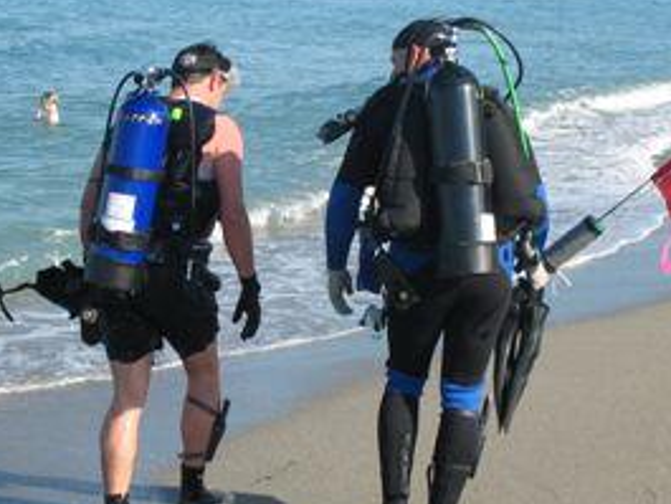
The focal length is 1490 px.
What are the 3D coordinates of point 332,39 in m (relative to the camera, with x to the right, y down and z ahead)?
(-0.06, -4.85, 34.02)

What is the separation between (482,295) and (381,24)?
35.2 meters

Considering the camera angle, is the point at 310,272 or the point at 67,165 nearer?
the point at 310,272

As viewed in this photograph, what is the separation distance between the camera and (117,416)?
5.70m

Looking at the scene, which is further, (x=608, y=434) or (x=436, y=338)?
(x=608, y=434)

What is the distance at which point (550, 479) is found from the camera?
243 inches

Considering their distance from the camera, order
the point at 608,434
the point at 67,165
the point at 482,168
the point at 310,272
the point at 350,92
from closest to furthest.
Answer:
the point at 482,168, the point at 608,434, the point at 310,272, the point at 67,165, the point at 350,92

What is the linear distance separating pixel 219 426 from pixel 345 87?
62.2 ft

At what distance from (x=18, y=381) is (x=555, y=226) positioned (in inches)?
242

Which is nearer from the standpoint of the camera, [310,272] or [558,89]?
[310,272]

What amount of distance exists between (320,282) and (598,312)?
7.55ft

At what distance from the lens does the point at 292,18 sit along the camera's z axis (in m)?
40.1

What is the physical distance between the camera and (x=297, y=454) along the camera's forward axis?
22.7ft

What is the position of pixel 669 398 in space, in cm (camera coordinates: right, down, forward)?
(164, 72, 735)

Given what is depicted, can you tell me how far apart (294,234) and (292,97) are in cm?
1040

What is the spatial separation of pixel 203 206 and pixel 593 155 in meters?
12.9

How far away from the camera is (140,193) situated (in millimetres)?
5477

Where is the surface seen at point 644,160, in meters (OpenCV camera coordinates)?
(3.59, -1.06, 17.40)

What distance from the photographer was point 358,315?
991cm

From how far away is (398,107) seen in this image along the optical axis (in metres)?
5.15

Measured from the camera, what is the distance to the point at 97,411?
25.5ft

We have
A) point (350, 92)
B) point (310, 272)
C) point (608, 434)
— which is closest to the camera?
point (608, 434)

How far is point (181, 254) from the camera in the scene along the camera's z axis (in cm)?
564
